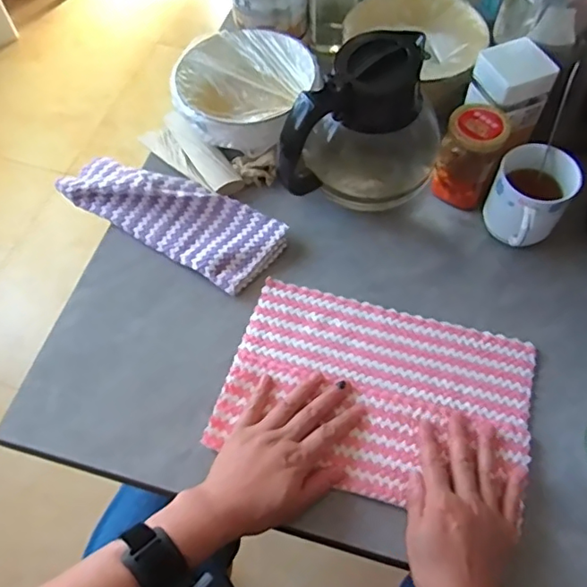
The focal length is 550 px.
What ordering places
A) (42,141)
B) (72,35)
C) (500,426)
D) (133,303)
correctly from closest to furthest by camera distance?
1. (500,426)
2. (133,303)
3. (42,141)
4. (72,35)

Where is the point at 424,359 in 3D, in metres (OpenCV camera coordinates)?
(0.134, 0.067, 0.562)

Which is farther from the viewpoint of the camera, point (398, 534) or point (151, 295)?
point (151, 295)

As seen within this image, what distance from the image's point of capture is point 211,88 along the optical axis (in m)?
0.68

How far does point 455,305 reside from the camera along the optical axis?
1.953 ft

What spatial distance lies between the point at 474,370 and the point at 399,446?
4.39 inches

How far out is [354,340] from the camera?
0.58 meters

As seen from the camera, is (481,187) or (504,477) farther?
(481,187)

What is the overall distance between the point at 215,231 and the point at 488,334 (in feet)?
1.05

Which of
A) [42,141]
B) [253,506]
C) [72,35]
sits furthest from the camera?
[72,35]

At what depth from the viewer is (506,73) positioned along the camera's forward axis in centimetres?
57.0

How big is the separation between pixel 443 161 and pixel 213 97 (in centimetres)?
28.8

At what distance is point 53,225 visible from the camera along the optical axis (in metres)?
1.39

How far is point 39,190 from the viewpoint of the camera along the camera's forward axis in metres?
1.49

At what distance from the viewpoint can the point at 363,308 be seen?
1.948 feet

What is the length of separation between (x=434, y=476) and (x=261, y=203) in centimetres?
37.4

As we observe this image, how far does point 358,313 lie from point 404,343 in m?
0.06

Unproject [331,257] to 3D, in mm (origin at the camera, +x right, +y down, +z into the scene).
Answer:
(44, -42, 638)

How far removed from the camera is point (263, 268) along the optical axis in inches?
24.48

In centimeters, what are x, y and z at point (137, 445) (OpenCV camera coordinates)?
(-15.3, 14.8, 53.9)

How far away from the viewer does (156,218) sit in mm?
652

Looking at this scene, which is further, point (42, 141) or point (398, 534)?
point (42, 141)

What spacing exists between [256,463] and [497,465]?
219 millimetres
